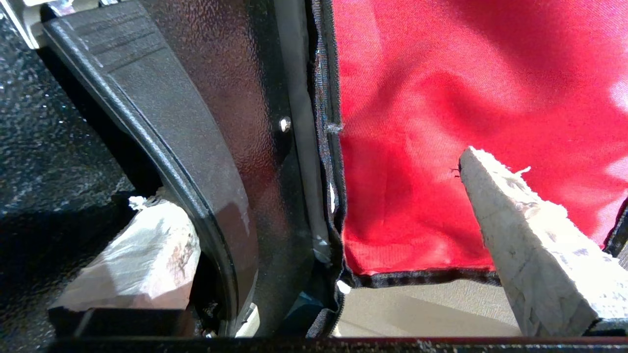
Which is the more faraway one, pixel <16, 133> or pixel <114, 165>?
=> pixel <114, 165>
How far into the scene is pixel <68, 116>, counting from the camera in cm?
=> 9.1
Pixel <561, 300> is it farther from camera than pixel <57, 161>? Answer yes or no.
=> no
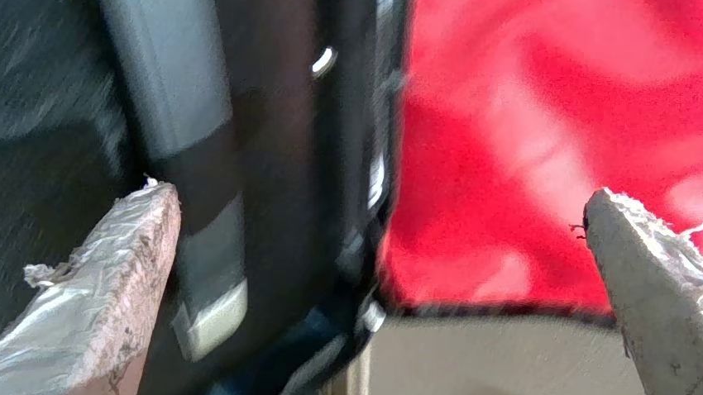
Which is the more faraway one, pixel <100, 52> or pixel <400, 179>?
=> pixel <400, 179>
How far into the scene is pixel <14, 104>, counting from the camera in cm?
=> 15.2
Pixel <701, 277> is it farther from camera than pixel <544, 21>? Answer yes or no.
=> no
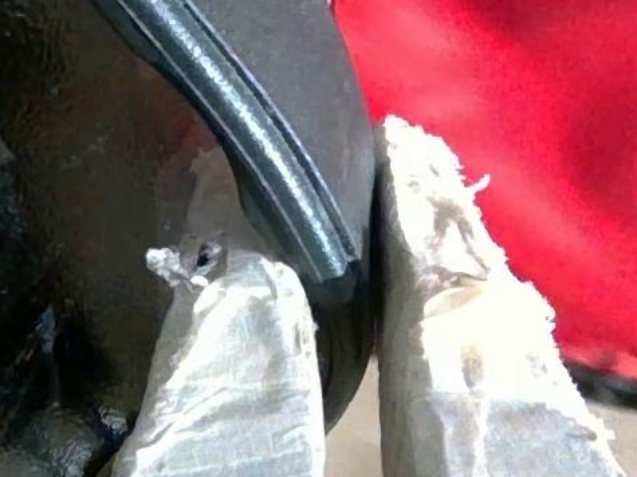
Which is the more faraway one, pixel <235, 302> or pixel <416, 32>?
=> pixel <416, 32>
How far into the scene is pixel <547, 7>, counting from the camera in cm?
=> 21.9
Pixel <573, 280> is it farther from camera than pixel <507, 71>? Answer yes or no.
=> yes
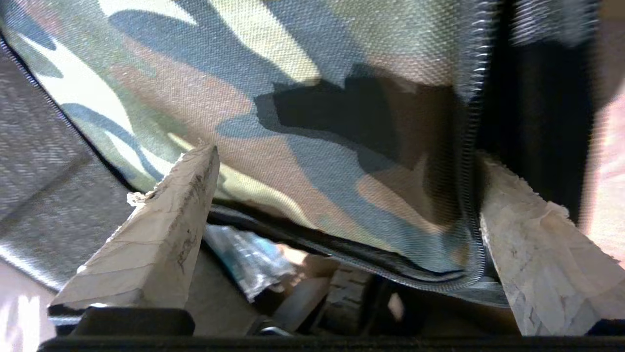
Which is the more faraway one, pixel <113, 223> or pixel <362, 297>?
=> pixel <113, 223>
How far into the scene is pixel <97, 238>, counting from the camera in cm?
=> 57.5
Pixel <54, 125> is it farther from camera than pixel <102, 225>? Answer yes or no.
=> no
